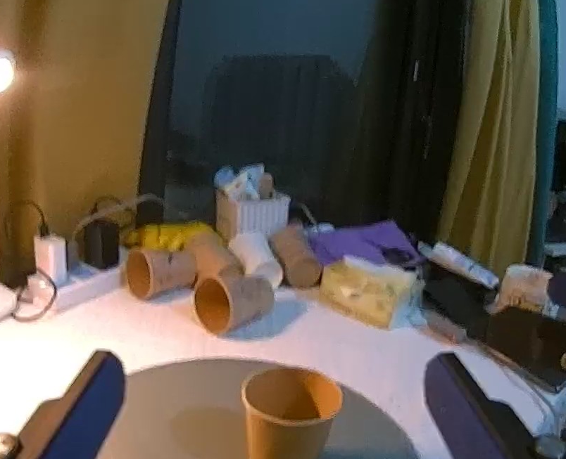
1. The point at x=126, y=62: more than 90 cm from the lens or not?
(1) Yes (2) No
2
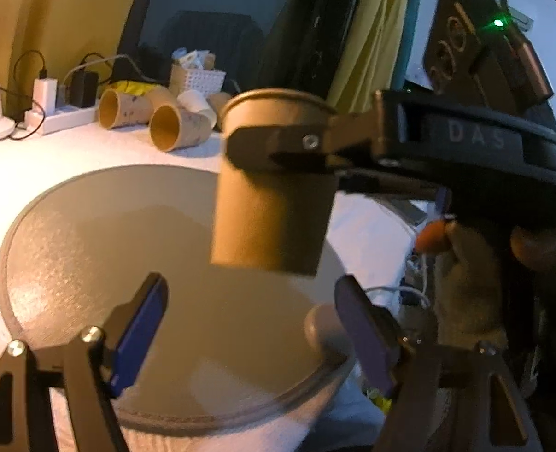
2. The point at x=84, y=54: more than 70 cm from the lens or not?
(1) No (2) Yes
1
